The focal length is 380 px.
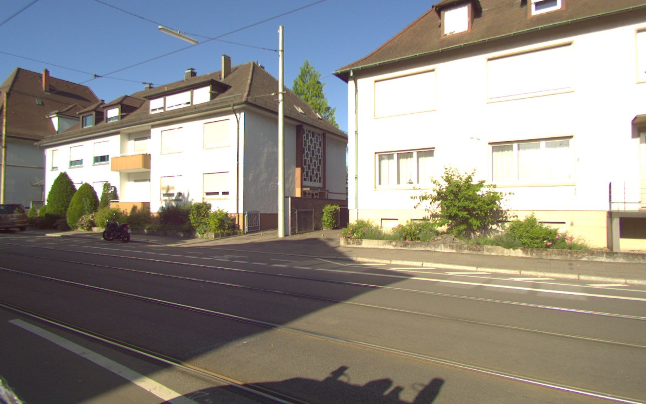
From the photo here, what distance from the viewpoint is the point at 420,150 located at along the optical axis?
15.8 metres

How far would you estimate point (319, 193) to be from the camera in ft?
90.2

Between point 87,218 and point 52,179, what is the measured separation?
9802 millimetres

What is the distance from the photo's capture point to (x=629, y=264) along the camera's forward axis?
10.8 m

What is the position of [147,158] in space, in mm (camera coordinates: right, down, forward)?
(-11663, -2778, 24520)

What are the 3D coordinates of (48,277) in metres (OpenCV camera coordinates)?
(-6.17, 1.65, 8.22)

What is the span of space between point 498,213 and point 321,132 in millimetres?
15403

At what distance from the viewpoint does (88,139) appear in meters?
28.0

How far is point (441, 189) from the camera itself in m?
15.3

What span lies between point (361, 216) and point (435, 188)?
11.2 ft

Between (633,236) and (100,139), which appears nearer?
(633,236)

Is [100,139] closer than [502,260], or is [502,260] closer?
[502,260]

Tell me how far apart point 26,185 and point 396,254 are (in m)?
40.7

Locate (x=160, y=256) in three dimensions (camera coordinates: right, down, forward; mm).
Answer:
(-5547, 1814, 12678)

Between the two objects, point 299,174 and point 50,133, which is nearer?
point 299,174

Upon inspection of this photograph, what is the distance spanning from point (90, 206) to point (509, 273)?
86.9 ft

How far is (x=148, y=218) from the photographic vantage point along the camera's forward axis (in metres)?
22.9

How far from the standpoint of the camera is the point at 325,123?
30.6 metres

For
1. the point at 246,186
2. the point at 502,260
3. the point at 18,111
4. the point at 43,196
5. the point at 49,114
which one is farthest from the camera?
the point at 49,114

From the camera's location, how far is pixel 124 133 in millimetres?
26190

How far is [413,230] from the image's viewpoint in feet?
49.4

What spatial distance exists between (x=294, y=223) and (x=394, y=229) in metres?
5.35

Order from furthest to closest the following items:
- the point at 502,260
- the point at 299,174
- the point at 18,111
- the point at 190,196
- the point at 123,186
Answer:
the point at 18,111 > the point at 123,186 > the point at 299,174 > the point at 190,196 > the point at 502,260
